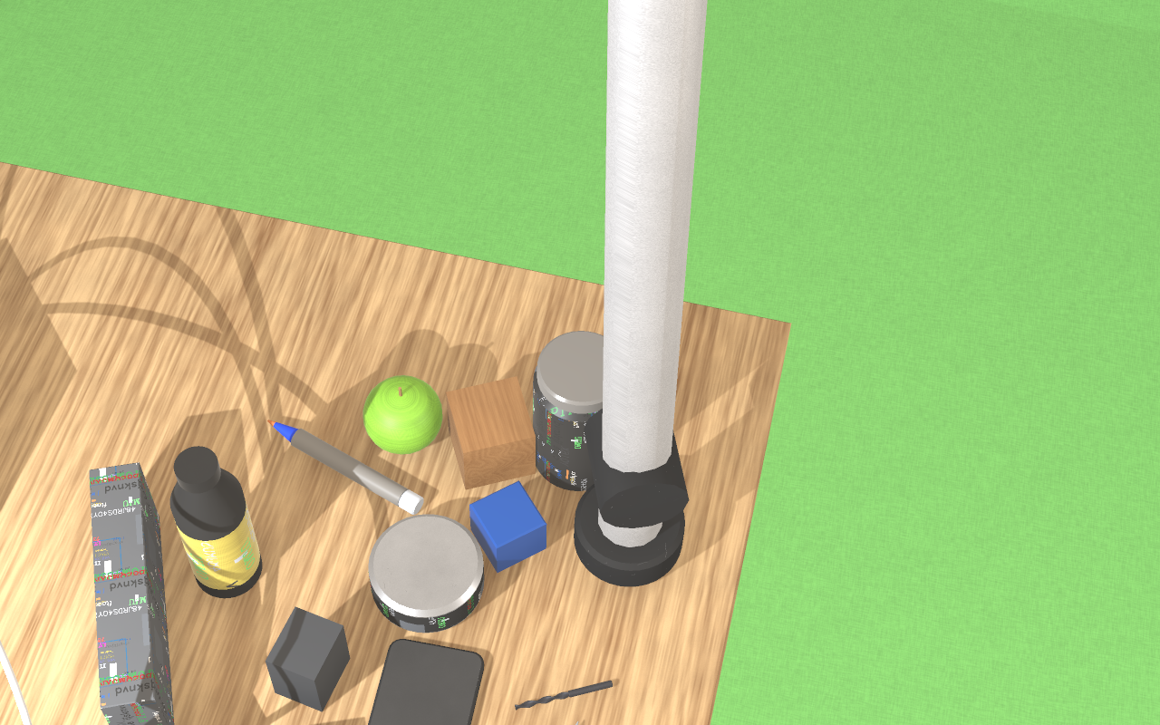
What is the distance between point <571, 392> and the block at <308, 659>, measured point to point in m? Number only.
0.26
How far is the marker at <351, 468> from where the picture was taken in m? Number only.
1.35
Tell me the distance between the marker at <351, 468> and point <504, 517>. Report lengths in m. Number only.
0.14
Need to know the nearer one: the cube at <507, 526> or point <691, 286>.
cube at <507, 526>
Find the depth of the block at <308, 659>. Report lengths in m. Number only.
1.21
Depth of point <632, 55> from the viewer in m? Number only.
0.86
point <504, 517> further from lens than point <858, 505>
No
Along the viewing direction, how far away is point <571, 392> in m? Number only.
1.25
